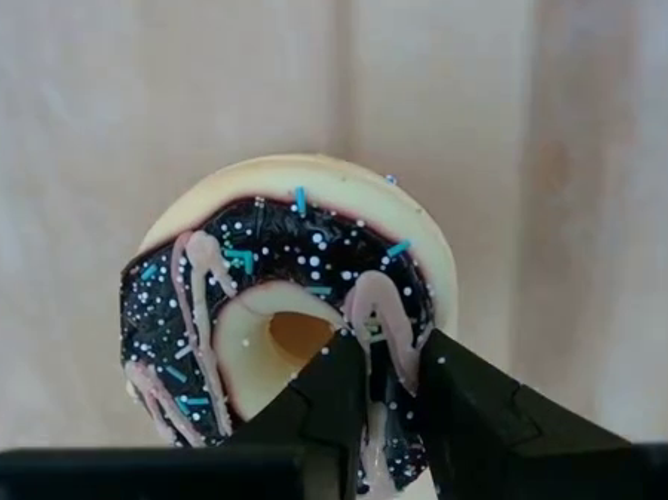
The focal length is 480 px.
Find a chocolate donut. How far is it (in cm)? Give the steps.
Pixel: (296, 255)
Edges: (122, 282), (421, 345)
Size in pixels = √((421 − 122)² + (345 − 282)²) = 306 px
Actual size ≈ 6.4 cm
Distance from the camera = focal length × actual size / size in pixels = 480 × 6.4 / 306 = 10.0 cm
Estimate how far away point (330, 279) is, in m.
0.092
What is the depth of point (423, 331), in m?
0.093
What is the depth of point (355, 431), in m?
0.074
